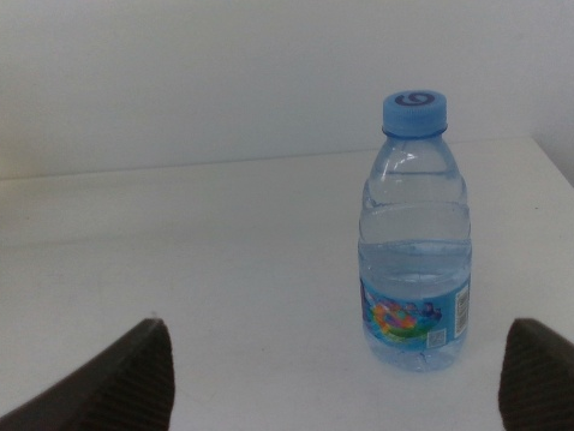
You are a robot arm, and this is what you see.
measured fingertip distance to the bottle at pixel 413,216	0.170 meters
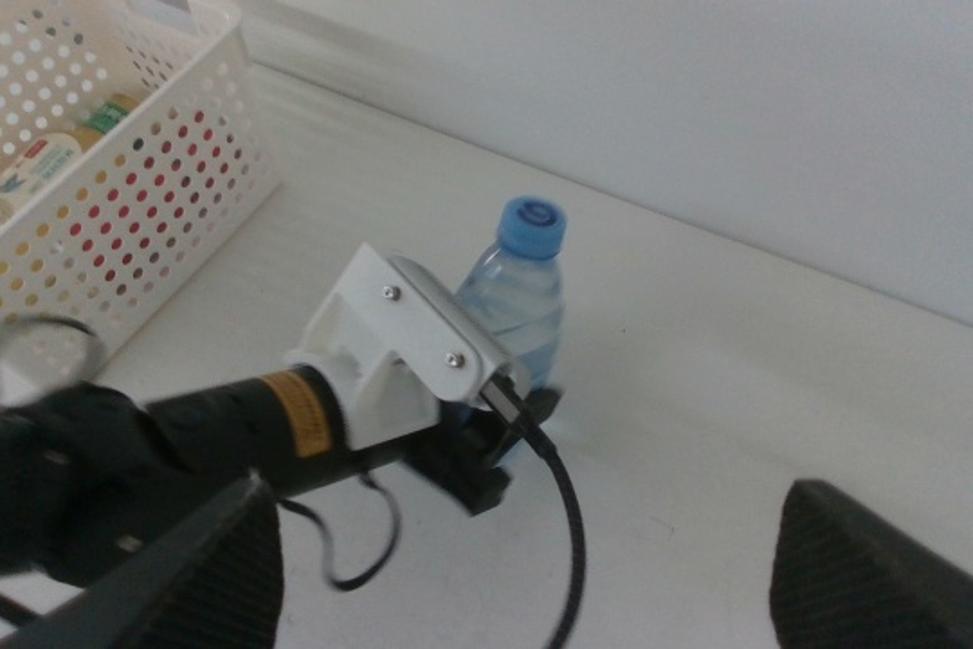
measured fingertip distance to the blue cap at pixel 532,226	0.253 meters
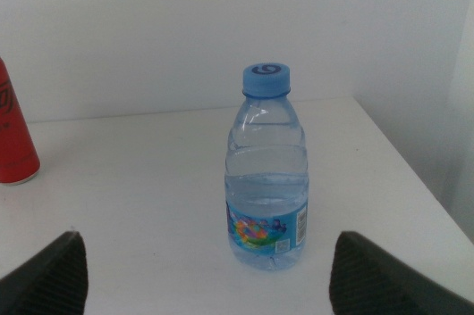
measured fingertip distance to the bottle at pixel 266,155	0.171 meters
